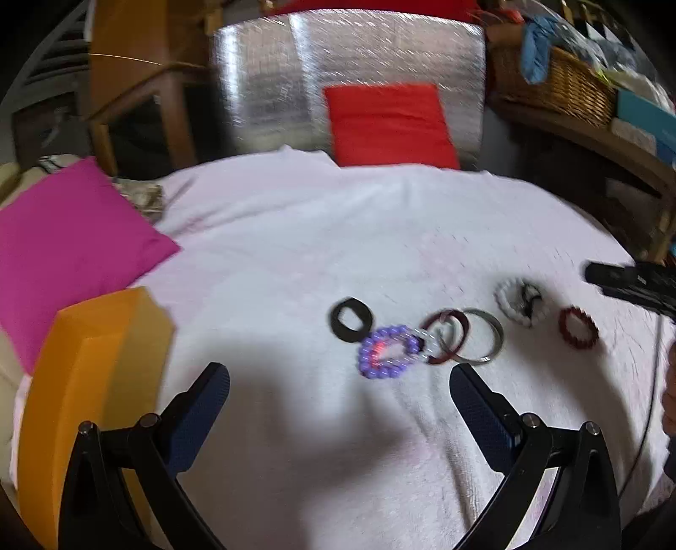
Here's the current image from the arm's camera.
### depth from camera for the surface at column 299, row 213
Around 434 mm

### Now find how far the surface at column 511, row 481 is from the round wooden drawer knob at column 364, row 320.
I can't tell, because I don't see any round wooden drawer knob.

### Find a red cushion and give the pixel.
column 389, row 125

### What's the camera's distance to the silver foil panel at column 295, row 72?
Around 656 mm

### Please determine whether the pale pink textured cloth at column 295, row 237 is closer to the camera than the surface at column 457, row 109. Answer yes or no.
Yes

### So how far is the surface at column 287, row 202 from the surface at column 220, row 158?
Around 616 mm

